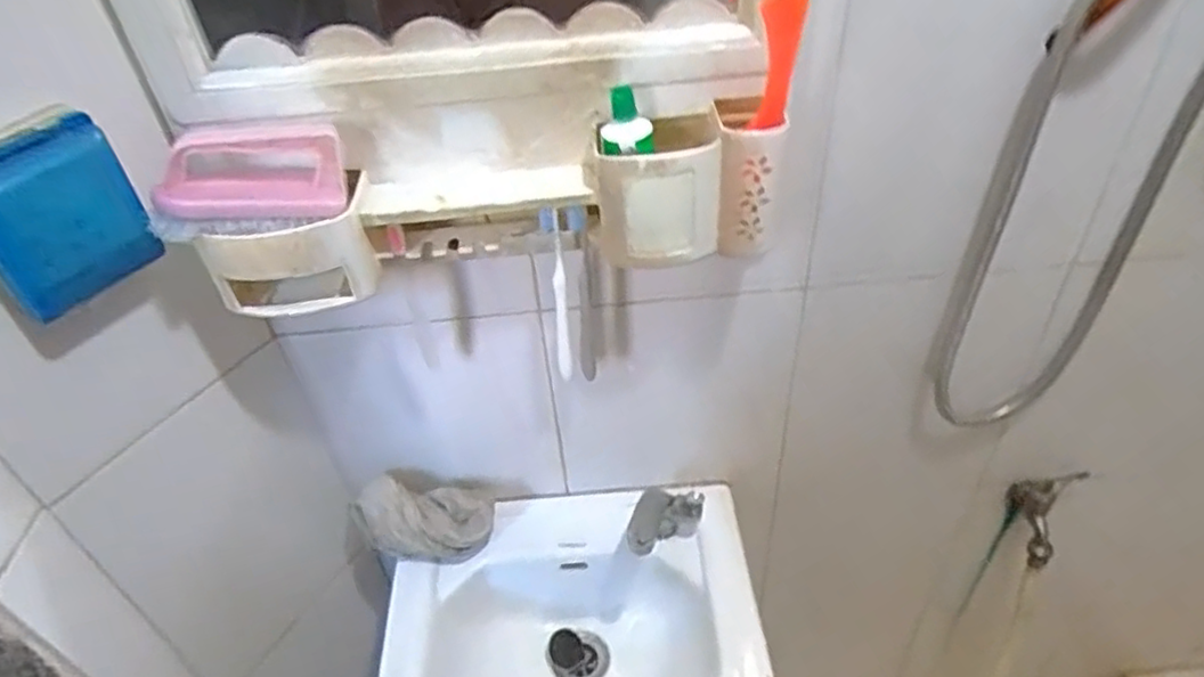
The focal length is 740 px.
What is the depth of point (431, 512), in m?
0.801
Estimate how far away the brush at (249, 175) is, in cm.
54.5
